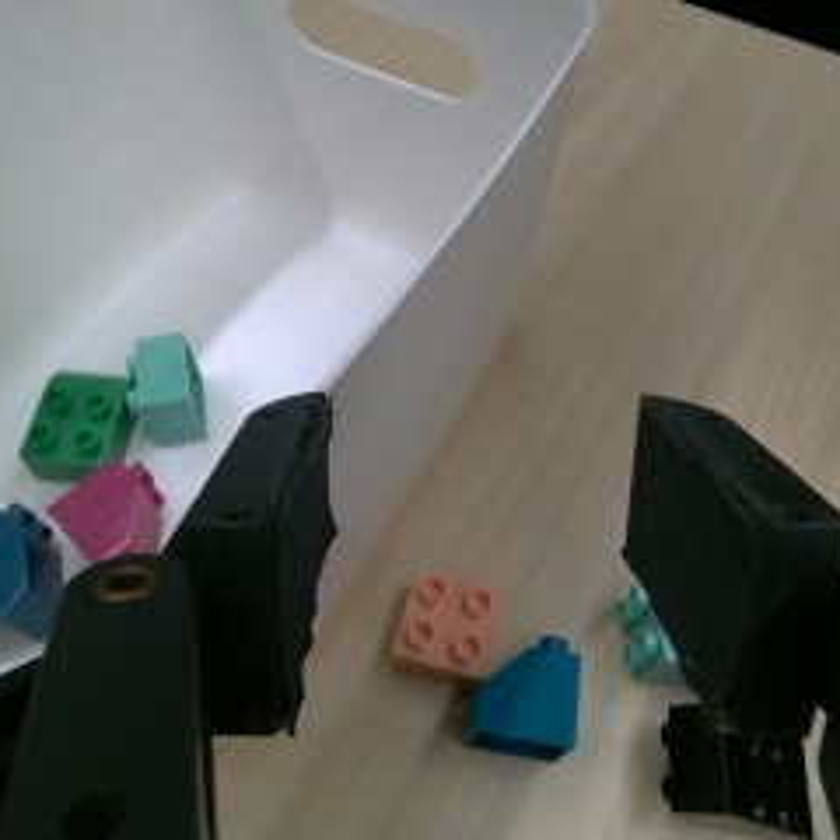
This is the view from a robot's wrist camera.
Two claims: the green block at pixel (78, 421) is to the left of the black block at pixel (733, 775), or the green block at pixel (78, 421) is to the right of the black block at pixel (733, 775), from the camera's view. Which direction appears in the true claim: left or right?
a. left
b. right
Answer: a
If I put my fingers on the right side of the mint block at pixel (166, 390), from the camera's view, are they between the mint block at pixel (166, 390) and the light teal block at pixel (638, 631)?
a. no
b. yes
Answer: b
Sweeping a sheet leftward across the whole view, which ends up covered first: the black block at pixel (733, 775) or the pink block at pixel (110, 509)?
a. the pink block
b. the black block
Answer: b
